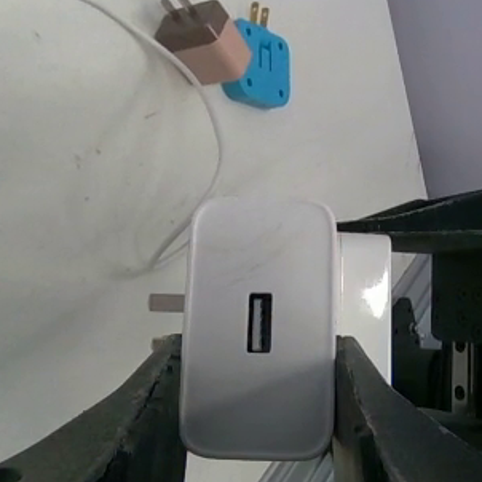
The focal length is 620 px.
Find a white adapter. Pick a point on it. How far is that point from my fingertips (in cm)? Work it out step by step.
Where the fingertips would meet: pixel (264, 339), depth ≈ 14.8 cm
White adapter: pixel (262, 280), depth ≈ 12.4 cm
Ahead = object depth − fingertip depth = 12.4 − 14.8 = -2.4 cm
Right of the fingertips ≈ 0.1 cm
Down from the fingertips ≈ -1.6 cm
Total distance = √(ahead² + right² + down²) = √((-2.4)² + 0.1² + (-1.6)²) = 2.9 cm
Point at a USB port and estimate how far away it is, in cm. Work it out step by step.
Pixel: (259, 327)
Opposite edges: (259, 294), (259, 351)
Span in the image = 351 − 294 = 57 px
Physical span ≈ 1.1 cm
Distance from the camera = focal length × physical span ÷ span in the image = 620 × 1.1 ÷ 57 = 12.0 cm
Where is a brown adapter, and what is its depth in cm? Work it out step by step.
Pixel: (198, 32)
Opposite edges: (181, 59), (225, 13)
Span in the image = √((225 − 181)² + (59 − 13)²) = 64 px
Physical span ≈ 3.9 cm
Distance from the camera = focal length × physical span ÷ span in the image = 620 × 3.9 ÷ 64 = 37.8 cm
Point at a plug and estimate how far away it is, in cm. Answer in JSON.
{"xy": [265, 83], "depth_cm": 45.1}
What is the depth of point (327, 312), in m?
0.12
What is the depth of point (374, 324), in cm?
18.1
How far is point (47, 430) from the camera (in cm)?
31.0
